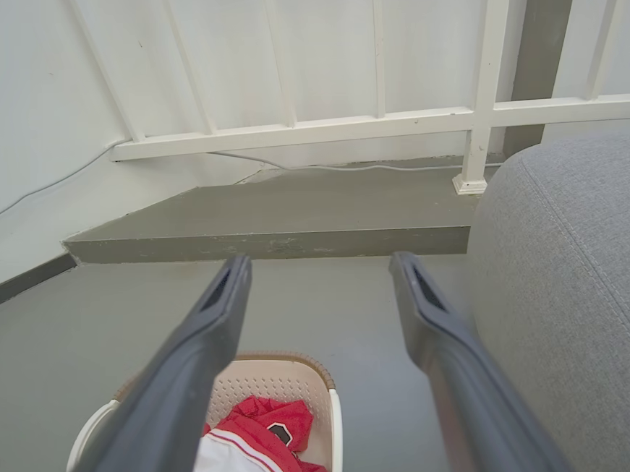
[INFO] the point at x=328, y=251 camera distance: 31 in
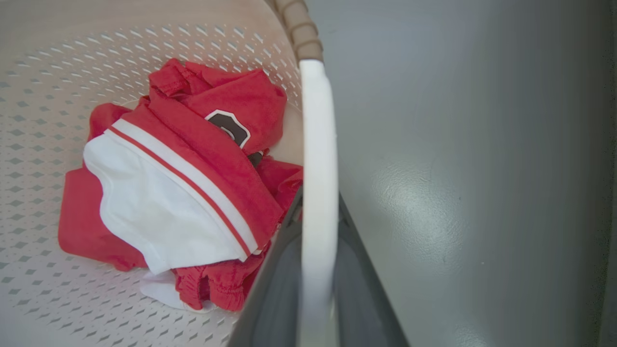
[INFO] the point at x=134, y=195 camera distance: 6 in
